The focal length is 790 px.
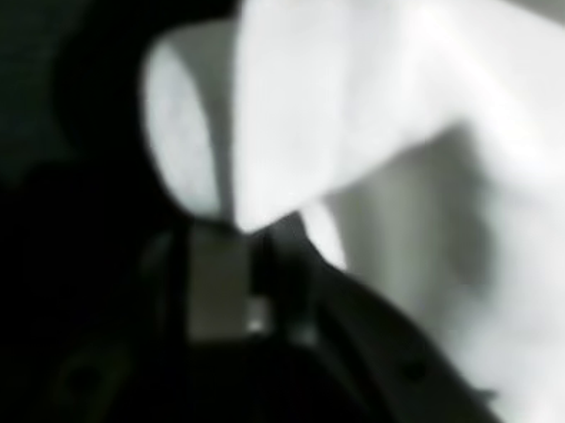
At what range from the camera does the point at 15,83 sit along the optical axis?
0.447 feet

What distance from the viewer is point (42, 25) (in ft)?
0.452

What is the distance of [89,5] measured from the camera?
14.2cm

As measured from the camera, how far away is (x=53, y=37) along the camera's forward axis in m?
0.139

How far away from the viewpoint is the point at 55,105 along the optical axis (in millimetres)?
141
